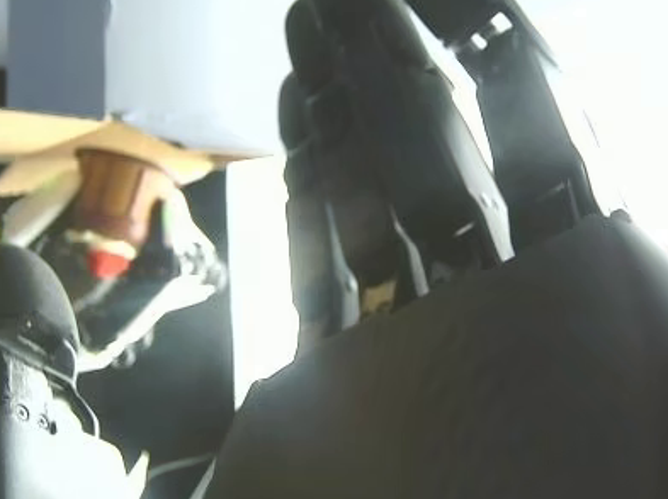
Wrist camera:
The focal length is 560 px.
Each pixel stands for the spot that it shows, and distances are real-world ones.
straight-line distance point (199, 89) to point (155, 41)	2.3 cm.
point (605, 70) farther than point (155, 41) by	8.8 cm.
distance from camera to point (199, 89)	22.2 cm.
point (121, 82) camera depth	20.2 cm.
